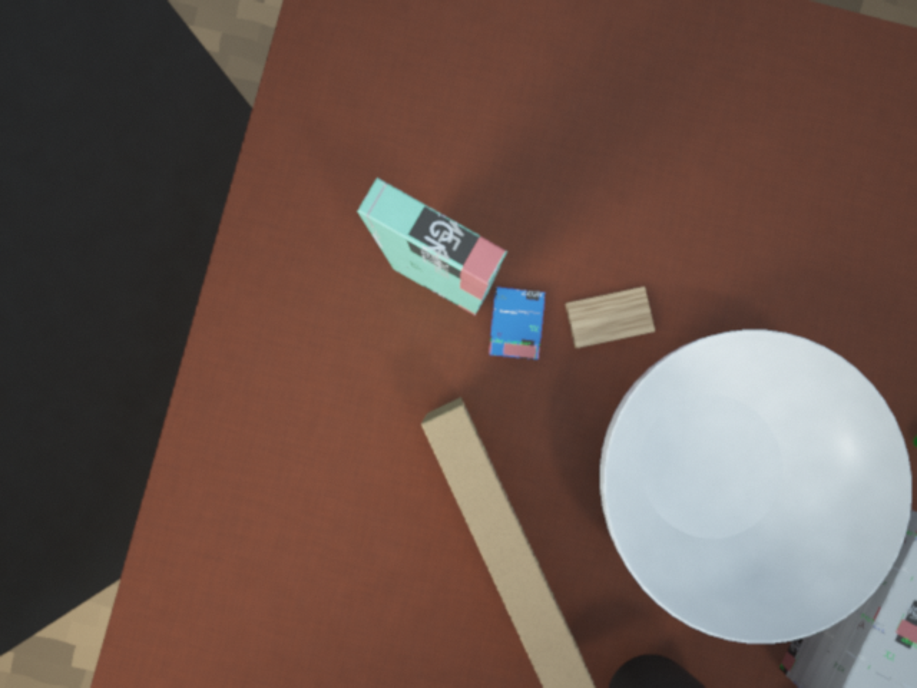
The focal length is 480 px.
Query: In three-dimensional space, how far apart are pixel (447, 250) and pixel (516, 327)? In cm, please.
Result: 14.4
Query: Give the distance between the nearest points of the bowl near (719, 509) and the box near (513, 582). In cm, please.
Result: 5.0
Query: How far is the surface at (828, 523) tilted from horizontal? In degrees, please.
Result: 44
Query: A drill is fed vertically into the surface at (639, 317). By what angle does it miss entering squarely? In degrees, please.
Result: 0
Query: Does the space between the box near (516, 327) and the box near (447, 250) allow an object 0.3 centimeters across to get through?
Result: yes
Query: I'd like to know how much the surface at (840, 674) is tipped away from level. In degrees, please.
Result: 89
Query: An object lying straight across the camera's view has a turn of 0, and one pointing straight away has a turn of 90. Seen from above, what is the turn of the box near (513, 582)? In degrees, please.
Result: 65
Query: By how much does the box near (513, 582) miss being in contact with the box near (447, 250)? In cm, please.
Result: 6.3
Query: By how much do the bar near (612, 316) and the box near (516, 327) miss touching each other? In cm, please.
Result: 1.7
